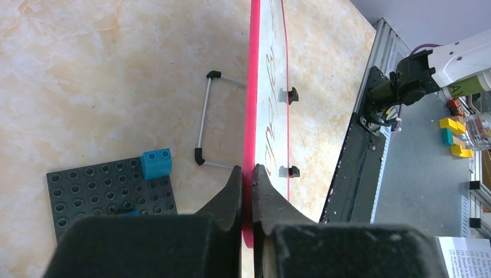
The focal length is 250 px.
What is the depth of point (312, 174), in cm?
47.3
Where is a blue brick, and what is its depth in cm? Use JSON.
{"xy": [156, 163], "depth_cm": 30.0}
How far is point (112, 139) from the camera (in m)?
0.32
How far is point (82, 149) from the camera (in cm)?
29.8
